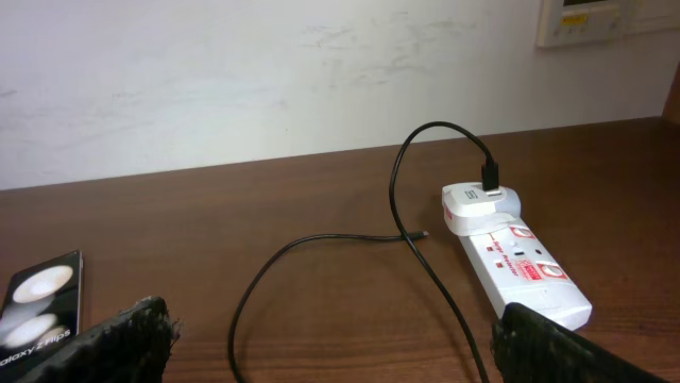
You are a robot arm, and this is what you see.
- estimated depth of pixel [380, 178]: 0.53 m
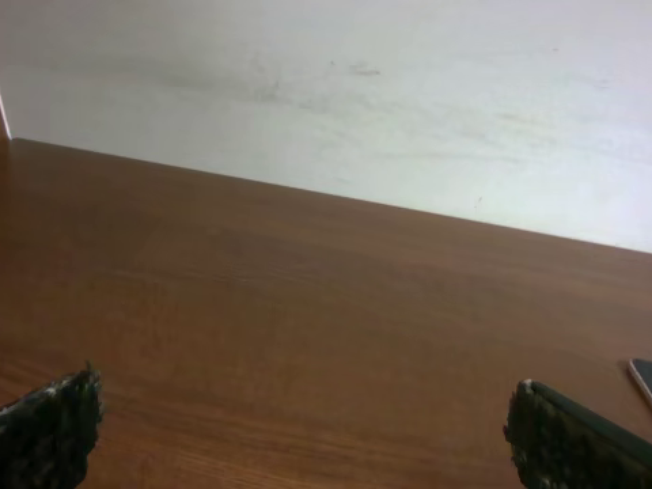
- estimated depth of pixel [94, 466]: 0.25 m
